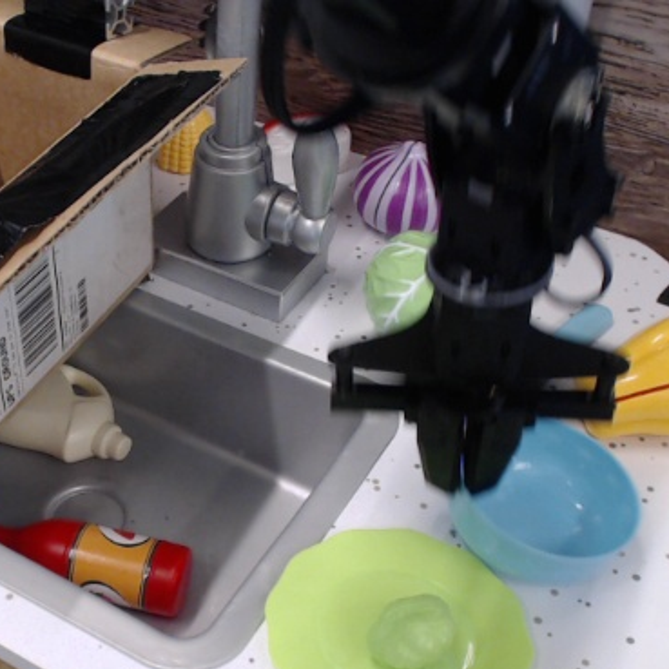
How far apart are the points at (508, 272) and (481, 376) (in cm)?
5.1
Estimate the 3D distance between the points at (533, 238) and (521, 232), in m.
0.011
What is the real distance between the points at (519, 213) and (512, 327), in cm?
5.1
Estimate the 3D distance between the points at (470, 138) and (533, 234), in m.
0.038
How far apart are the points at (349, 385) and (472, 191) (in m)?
0.098
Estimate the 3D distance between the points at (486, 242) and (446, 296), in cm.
2.3
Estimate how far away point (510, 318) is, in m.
0.361
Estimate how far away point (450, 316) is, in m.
0.364
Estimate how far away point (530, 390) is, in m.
0.402
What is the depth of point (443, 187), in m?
0.351
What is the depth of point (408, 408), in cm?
41.0
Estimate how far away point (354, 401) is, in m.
0.411
